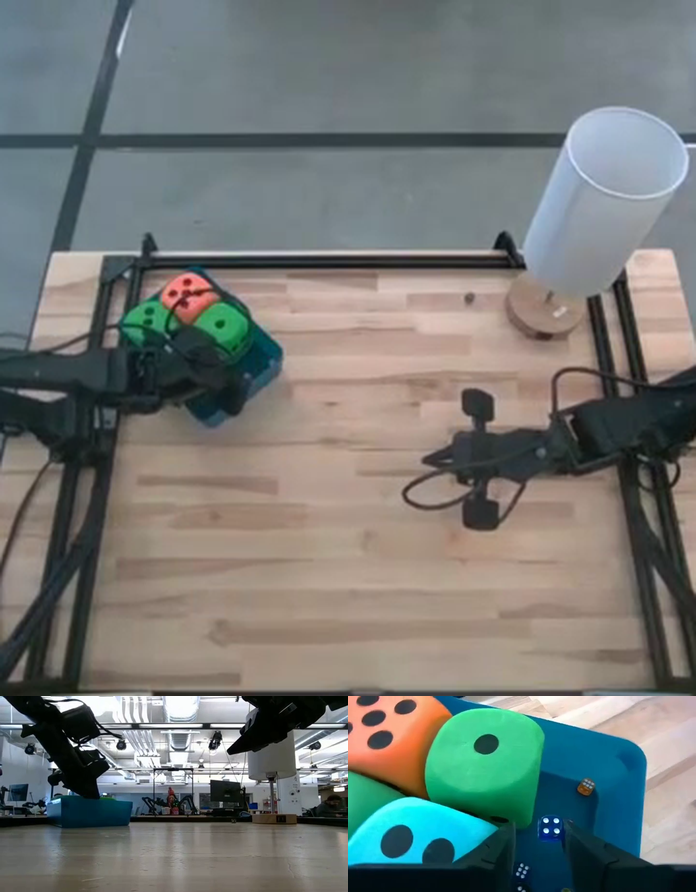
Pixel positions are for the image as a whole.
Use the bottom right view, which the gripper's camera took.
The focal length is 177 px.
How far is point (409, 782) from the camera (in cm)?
13.0
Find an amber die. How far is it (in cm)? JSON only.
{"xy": [586, 786], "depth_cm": 18.5}
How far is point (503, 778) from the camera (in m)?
0.112
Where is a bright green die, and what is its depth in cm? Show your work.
Location: (484, 767)
Opposite edges: (432, 744), (538, 776)
Size in the image = sqrt((538 - 432)^2 + (776 - 744)^2) = 111 px
Physical size: about 7.8 cm
Distance from the camera = focal length * physical size / size in the image = 177 * 7.8 / 111 = 12.4 cm
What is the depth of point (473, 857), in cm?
6.1
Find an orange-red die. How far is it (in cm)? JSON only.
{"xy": [385, 733], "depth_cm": 12.3}
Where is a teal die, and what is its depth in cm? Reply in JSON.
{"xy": [419, 840], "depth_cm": 9.5}
